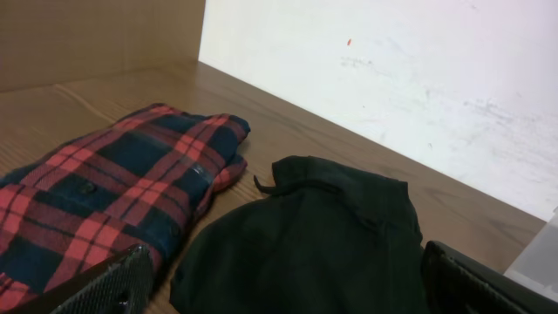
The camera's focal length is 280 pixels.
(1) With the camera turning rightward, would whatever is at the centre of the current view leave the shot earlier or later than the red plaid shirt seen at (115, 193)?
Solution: Later.
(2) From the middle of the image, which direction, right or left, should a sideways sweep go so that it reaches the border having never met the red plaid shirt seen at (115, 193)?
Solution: Right.
